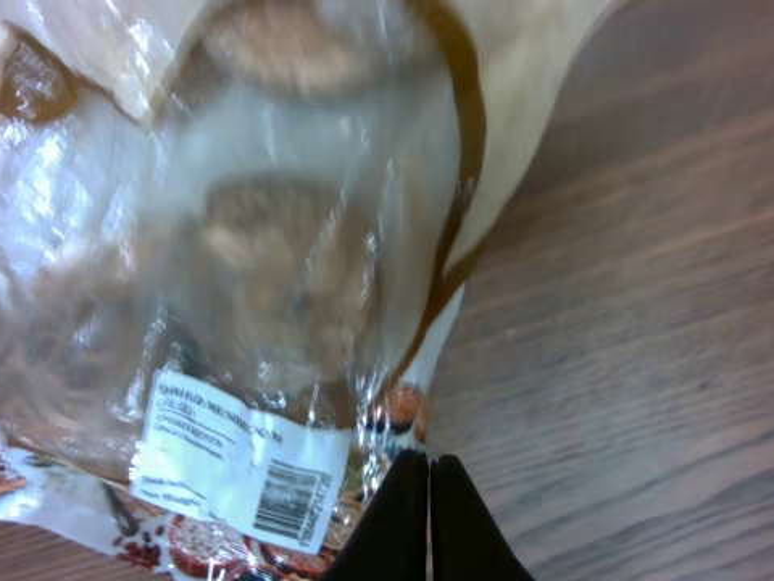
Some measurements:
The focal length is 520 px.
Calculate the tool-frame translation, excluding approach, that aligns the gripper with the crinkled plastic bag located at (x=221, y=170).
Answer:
Left 0.052 metres; up 0.045 metres.
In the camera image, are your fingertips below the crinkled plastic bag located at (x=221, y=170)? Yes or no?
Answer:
Yes.
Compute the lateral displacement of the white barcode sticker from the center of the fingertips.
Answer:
Left 0.050 metres.
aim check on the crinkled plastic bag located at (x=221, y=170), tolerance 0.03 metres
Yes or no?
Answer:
No.
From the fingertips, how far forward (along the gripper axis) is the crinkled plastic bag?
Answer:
About 0.054 metres.
